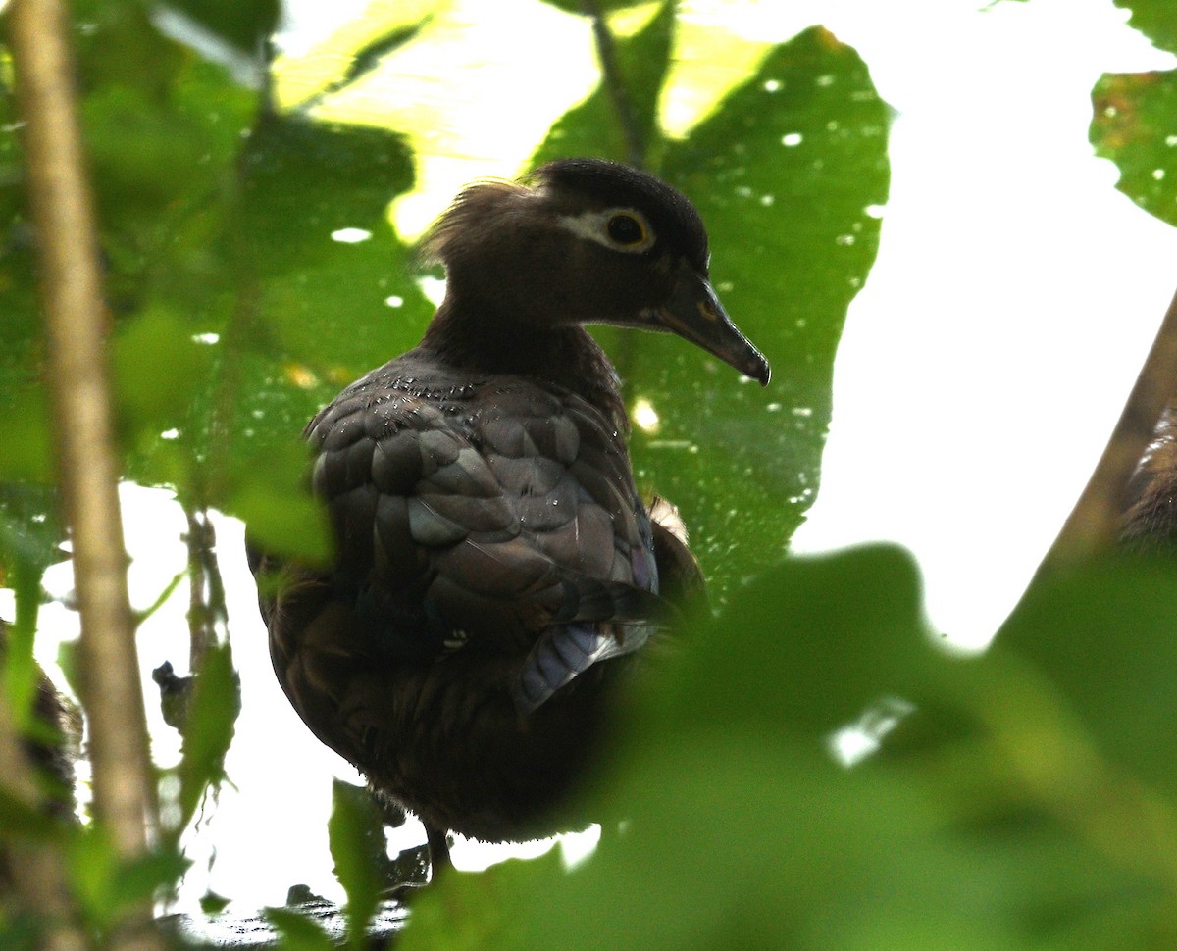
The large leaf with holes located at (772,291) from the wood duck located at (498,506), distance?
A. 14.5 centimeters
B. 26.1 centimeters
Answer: B
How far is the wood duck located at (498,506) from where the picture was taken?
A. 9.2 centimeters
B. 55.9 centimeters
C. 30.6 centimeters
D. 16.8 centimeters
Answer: B
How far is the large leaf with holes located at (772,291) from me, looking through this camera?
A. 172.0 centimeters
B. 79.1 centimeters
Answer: B
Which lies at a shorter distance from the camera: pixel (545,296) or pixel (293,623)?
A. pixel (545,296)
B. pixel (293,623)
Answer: B
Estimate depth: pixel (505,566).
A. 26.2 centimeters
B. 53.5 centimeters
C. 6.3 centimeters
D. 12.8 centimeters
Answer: B
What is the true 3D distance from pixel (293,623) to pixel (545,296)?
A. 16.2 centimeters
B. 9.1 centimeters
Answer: A
